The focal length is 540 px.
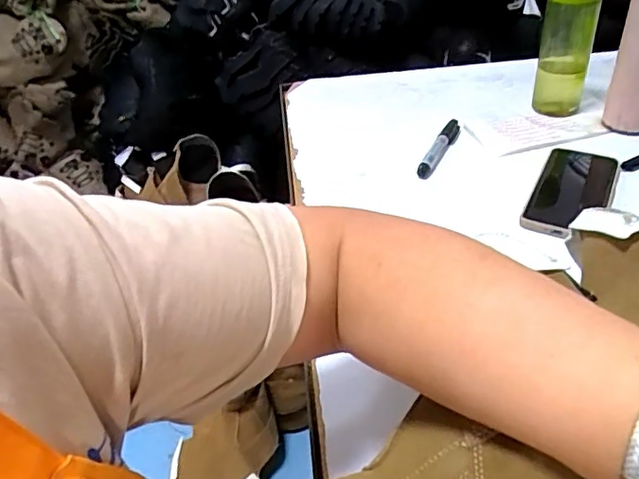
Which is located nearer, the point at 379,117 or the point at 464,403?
the point at 464,403

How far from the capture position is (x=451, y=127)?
2.304ft

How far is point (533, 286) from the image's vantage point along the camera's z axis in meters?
0.234

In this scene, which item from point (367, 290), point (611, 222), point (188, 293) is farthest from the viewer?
point (611, 222)

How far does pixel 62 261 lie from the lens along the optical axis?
210mm

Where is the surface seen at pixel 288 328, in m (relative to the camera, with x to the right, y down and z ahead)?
(-0.014, 0.042, 0.260)

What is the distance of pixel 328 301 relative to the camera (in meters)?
0.283

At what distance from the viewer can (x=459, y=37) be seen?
5.840ft

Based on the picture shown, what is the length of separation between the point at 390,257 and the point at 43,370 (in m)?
0.153

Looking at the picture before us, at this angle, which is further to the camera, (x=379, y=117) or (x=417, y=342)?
(x=379, y=117)

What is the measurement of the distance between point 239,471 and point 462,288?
96.4cm

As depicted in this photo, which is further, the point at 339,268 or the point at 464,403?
the point at 339,268

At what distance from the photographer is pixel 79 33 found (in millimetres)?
1947

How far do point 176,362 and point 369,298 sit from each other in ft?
0.300

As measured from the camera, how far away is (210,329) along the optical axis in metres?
0.239

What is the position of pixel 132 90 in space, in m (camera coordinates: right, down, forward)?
(-0.587, -0.471, 1.730)

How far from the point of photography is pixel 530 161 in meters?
0.686

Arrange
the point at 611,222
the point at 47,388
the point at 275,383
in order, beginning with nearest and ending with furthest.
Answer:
1. the point at 47,388
2. the point at 611,222
3. the point at 275,383

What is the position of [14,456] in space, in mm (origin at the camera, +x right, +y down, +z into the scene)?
(-102, 73, 193)

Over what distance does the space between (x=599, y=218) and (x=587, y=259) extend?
3.1cm

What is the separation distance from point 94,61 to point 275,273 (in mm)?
1942

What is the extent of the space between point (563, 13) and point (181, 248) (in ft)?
2.207

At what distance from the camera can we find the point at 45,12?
1705mm
